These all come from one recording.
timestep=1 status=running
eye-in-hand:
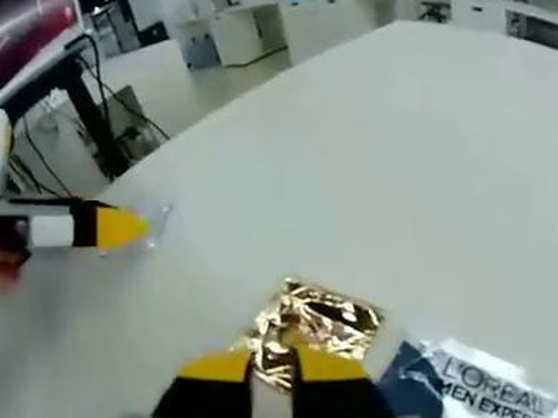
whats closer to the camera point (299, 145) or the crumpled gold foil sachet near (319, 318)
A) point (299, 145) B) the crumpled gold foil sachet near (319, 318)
B
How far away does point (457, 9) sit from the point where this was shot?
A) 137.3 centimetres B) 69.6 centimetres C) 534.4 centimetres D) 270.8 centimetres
A
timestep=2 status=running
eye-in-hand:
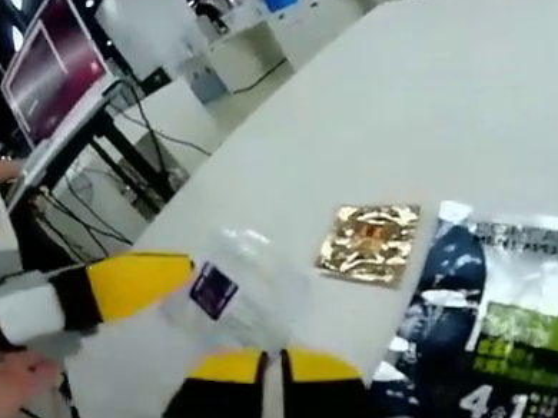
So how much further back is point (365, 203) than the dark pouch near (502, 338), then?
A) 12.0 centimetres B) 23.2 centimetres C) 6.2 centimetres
A
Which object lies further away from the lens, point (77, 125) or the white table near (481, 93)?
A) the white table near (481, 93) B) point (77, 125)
B
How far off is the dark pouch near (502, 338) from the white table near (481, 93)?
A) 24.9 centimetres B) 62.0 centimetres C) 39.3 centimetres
A
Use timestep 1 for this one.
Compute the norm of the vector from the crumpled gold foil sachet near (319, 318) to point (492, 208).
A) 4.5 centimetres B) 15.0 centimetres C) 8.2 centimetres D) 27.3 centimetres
B
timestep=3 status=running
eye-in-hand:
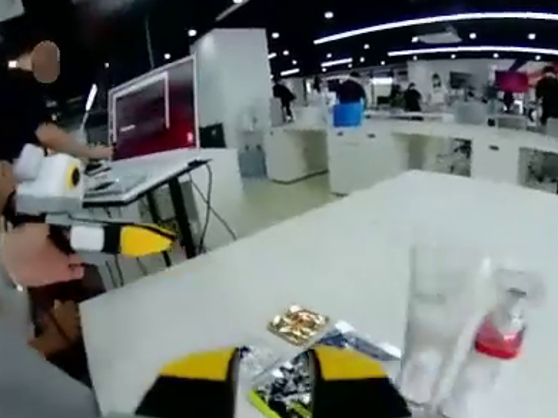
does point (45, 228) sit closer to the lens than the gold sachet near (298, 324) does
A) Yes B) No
A
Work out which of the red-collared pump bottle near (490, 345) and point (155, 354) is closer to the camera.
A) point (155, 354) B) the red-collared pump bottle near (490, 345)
B
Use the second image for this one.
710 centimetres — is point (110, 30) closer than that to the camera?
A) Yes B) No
A
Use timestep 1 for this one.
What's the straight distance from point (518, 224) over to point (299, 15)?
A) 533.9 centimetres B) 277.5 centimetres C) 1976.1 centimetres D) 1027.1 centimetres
B
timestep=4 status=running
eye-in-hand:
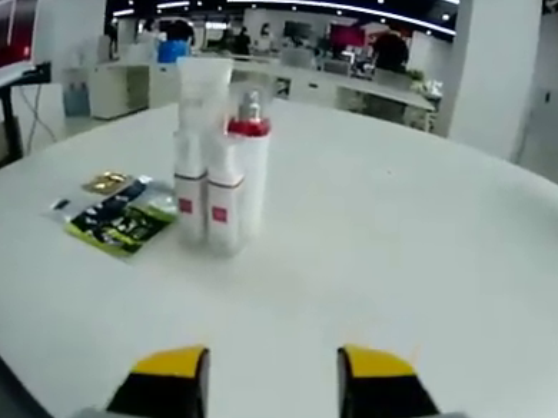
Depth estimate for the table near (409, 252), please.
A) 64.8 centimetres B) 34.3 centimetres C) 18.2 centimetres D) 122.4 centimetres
B
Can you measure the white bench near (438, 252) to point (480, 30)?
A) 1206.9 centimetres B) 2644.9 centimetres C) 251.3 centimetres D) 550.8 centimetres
C
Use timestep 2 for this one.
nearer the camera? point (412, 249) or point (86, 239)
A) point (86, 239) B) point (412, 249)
B
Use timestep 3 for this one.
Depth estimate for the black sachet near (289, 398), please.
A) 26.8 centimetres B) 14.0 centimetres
A
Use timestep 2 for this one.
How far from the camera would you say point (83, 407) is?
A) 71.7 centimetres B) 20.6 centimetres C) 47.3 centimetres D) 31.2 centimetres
B
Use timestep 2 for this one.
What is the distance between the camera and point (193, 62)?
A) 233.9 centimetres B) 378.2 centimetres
B
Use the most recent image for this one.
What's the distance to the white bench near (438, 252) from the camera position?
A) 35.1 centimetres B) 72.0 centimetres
A
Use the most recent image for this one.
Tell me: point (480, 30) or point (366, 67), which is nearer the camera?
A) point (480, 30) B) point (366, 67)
A
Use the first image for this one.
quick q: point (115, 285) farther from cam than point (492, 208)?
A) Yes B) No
A
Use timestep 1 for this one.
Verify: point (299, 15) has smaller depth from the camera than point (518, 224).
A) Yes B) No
B
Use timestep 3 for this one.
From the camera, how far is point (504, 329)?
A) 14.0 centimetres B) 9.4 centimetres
A
